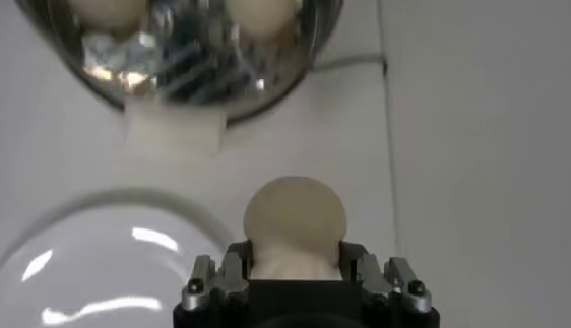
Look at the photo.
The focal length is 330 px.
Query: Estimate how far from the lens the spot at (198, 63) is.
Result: 35.0 cm
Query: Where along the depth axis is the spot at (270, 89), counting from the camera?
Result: 34.7 cm
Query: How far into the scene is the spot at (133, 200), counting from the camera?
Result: 44.8 cm
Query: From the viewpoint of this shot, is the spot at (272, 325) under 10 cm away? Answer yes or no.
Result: no
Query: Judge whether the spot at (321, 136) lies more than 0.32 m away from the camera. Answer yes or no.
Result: yes
